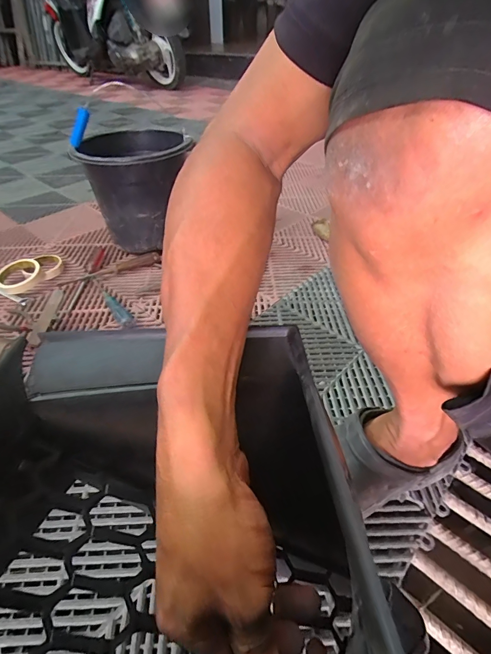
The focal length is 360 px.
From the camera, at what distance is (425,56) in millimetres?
125

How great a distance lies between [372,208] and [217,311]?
0.106 m

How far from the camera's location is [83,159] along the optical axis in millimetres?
763

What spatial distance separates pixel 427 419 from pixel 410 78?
32.5 centimetres

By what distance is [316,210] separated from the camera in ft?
3.564

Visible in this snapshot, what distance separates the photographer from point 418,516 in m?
0.426

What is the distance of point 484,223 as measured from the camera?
0.497 feet

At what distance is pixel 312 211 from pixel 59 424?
0.978 metres

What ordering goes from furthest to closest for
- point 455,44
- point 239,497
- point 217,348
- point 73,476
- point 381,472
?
point 381,472, point 73,476, point 217,348, point 239,497, point 455,44

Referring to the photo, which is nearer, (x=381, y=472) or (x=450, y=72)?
(x=450, y=72)

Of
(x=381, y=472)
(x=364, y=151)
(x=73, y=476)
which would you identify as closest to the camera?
(x=364, y=151)

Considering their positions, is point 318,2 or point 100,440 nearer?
point 318,2

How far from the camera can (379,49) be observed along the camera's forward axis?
0.139 m

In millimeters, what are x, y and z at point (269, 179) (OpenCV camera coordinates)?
(18, -108, 262)

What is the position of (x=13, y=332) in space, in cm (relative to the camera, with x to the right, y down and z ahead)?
(-45.3, 1.0, 69.7)

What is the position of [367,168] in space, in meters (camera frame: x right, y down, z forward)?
(0.052, -0.068, 0.153)

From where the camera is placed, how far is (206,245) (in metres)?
0.232

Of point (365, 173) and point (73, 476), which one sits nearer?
point (365, 173)

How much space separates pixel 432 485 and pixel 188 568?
1.268ft

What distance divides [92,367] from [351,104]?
23.1 cm

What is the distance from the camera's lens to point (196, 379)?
0.203m

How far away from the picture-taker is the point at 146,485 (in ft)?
0.847

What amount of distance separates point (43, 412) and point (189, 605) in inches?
6.13
